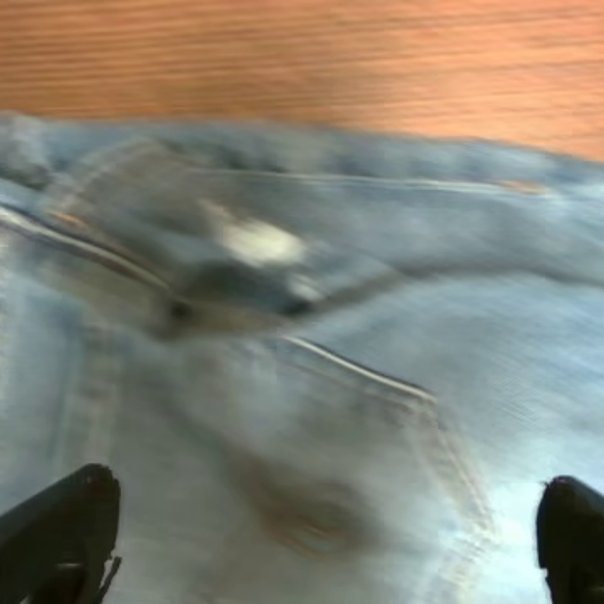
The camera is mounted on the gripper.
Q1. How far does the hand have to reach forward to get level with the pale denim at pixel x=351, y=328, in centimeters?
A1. 9.9 centimeters ahead.

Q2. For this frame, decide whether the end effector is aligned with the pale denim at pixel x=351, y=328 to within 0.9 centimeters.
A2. No

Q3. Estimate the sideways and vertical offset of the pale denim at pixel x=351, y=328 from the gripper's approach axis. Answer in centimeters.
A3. Move the gripper 0.7 centimeters right and 2.1 centimeters down.

